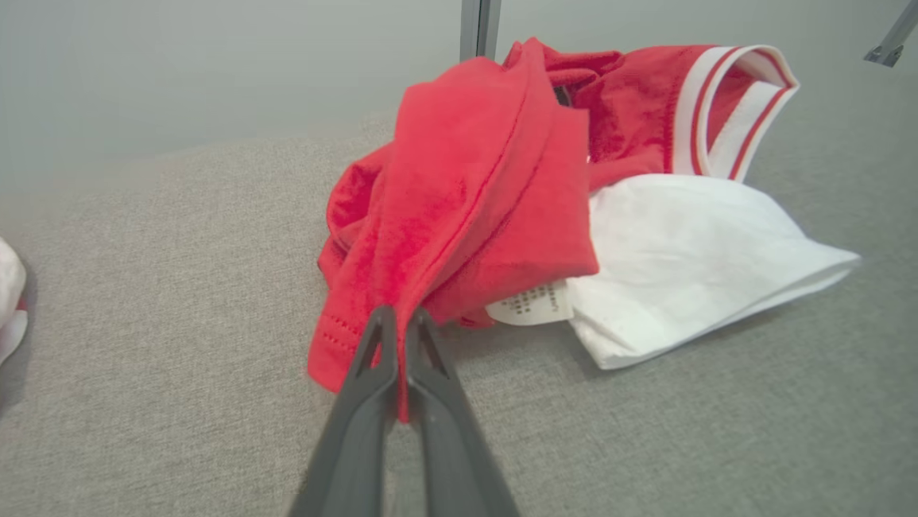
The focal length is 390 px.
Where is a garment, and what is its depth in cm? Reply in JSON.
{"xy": [460, 204], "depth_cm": 11.0}
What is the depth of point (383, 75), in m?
0.597
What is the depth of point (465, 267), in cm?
11.9
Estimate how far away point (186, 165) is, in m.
0.310
